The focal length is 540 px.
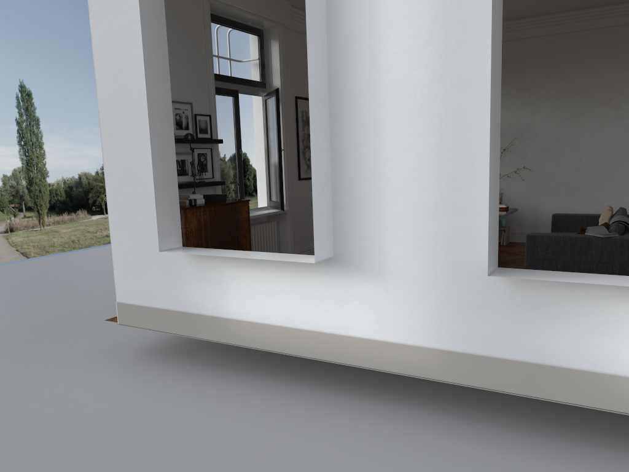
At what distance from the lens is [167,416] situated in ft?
14.8

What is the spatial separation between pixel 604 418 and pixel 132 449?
3588 mm

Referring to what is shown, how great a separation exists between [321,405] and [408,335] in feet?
3.44

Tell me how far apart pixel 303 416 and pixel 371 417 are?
21.5 inches

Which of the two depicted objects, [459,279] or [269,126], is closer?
[459,279]

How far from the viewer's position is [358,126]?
161 inches

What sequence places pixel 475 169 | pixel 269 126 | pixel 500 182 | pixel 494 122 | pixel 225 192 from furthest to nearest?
pixel 500 182 > pixel 269 126 > pixel 225 192 > pixel 475 169 > pixel 494 122

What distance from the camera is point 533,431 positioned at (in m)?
4.06

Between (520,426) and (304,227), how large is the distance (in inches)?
216

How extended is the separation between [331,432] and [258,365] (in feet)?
5.24

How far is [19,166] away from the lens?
8.24 metres

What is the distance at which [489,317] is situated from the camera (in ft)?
12.5

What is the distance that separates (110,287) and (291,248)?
130 inches

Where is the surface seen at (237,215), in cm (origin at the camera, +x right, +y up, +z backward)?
(-91, 38, -641)

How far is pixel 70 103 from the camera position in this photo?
894cm

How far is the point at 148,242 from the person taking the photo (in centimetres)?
542

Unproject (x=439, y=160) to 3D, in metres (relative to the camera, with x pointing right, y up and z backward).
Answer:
(0.88, 0.62, -3.82)

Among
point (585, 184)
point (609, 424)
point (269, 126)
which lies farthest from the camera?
point (585, 184)

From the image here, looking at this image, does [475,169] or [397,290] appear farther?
[397,290]

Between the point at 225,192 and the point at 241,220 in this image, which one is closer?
the point at 241,220

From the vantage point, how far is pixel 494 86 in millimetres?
3384

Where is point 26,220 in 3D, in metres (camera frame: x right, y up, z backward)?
(-4.43, 0.42, -8.38)

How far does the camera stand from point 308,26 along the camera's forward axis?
12.7 ft
